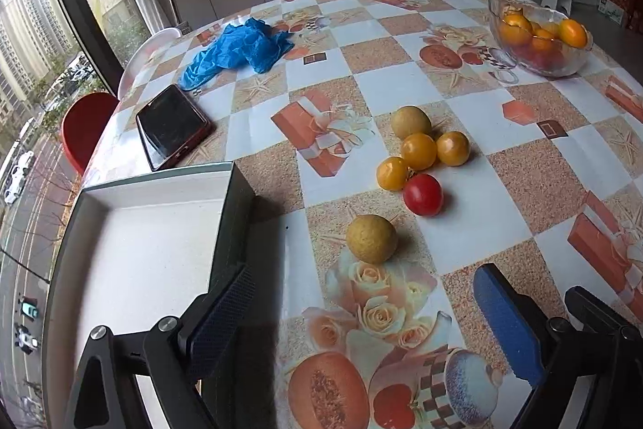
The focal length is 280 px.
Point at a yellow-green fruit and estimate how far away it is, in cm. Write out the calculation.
Location: (372, 239)
Opposite edges: (353, 220), (390, 256)
Span in the image = sqrt((390 - 353)^2 + (256 - 220)^2) = 52 px
True span ≈ 2.6 cm
Depth = focal length * true span / span in the image = 280 * 2.6 / 52 = 14.0 cm
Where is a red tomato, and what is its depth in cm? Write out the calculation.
Location: (422, 192)
Opposite edges: (423, 173), (423, 215)
Span in the image = 215 - 173 = 42 px
True span ≈ 2.3 cm
Depth = focal length * true span / span in the image = 280 * 2.3 / 42 = 15.3 cm
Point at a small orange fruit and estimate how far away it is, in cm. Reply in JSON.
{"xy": [574, 35], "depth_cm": 20.3}
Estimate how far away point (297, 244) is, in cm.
16.3
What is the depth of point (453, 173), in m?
0.178
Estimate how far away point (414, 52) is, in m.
0.269
